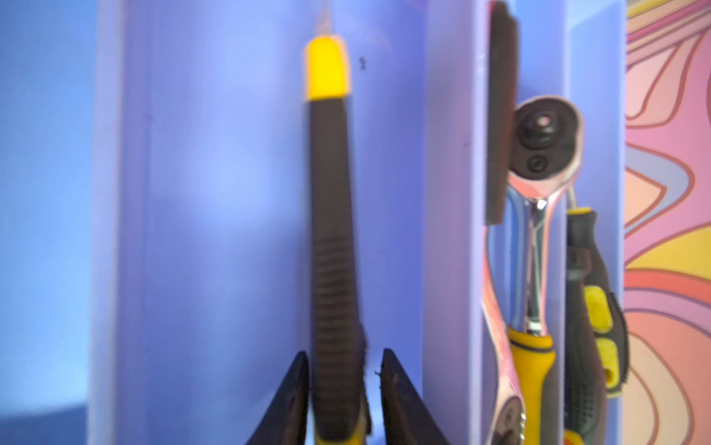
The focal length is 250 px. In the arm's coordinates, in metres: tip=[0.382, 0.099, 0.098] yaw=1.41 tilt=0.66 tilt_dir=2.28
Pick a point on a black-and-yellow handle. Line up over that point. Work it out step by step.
Black-and-yellow handle: pixel (608, 320)
Spot straight below the gripper: (338, 364)
Offset right in the picture: about 0.118 m
Offset up in the picture: about 0.008 m
Picture right, in the arm's axes = (cos(yaw), sin(yaw)) = (cos(1.41), sin(1.41)) = (0.160, 0.987)
Picture up, in the arm's axes = (-sin(yaw), cos(yaw)) = (-0.987, 0.160)
Move = offset right * picture right + offset up * picture up = 0.118 * (0.160, 0.987) + 0.008 * (-0.987, 0.160) = (0.011, 0.118) m
Goal = tip + move = (0.382, 0.099) + (0.011, 0.118) = (0.393, 0.217) m
Distance to move = sqrt(0.011^2 + 0.118^2) = 0.119 m
Lined up before moving (within 0.02 m)? 0.119 >= 0.02, so no
